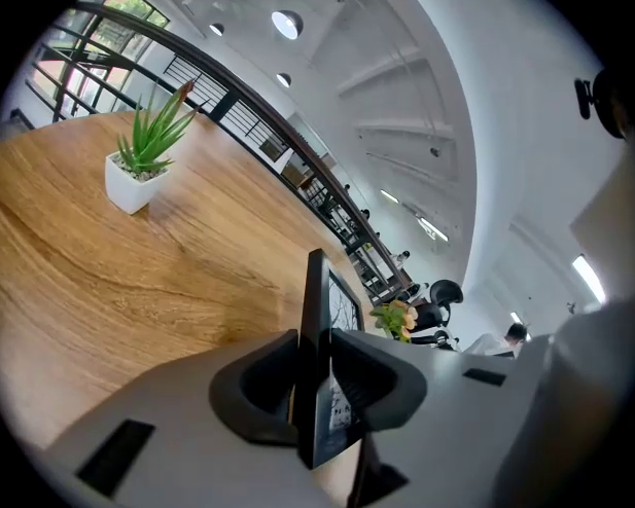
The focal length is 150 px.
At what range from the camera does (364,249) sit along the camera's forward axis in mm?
2846

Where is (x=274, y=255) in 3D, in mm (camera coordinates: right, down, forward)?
(-79, 3, 278)

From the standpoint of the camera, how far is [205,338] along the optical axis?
0.344ft

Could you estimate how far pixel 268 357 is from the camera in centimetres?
6.5

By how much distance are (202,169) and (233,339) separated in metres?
0.307

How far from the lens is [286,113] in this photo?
4.142 meters

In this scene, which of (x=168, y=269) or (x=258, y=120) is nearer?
(x=168, y=269)

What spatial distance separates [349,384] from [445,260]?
582.5 cm

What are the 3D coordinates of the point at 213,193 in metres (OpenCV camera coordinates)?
(-0.180, -0.105, 0.230)

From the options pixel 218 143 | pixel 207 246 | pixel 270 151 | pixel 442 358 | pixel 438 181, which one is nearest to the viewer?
pixel 442 358

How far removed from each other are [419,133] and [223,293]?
14.185 ft

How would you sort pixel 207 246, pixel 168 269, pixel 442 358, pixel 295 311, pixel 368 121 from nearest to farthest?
pixel 442 358 < pixel 168 269 < pixel 207 246 < pixel 295 311 < pixel 368 121

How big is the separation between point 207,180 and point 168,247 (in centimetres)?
18.0

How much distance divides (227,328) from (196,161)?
313 mm

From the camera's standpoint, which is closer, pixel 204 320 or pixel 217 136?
pixel 204 320

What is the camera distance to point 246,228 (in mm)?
254

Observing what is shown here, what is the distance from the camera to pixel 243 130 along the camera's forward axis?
12.655 feet

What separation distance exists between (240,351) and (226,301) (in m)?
0.101

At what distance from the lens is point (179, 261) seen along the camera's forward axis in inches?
4.87

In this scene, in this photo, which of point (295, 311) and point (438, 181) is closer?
point (295, 311)

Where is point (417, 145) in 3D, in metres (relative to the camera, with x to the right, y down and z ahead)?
(2.399, -2.599, 2.924)

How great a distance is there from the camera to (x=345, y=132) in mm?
4584

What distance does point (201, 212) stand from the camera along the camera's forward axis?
184 mm
